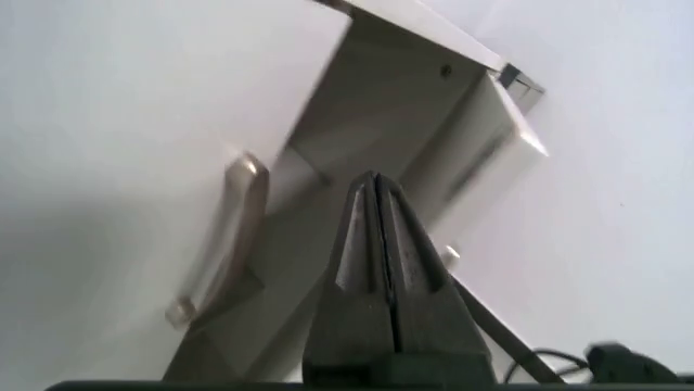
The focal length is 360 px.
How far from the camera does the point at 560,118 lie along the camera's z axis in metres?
0.742
